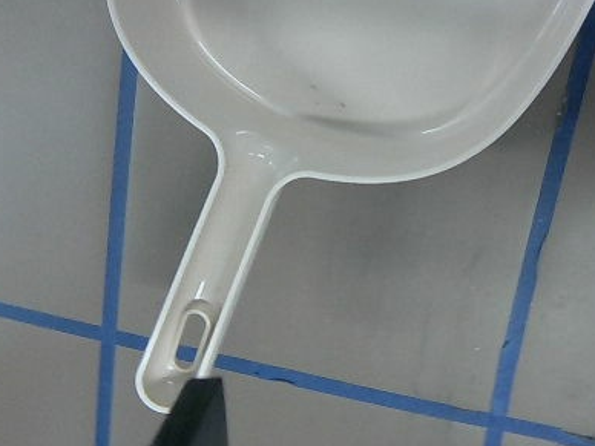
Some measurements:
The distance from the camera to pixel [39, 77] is 16.7 inches.
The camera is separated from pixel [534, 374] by 15.7 inches.
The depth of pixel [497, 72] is 14.2 inches.
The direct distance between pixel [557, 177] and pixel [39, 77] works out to 11.6 inches.
